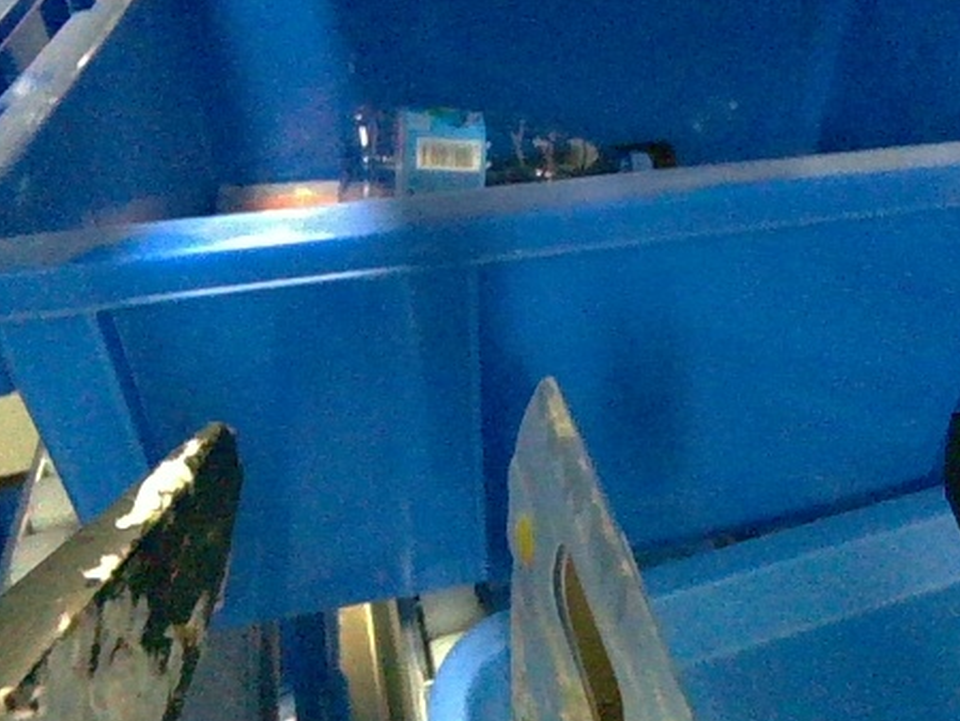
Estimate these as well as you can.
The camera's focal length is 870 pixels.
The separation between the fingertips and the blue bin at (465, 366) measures 6.5 in.
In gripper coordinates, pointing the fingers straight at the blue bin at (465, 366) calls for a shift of 1.0 in to the left and 3.6 in down.
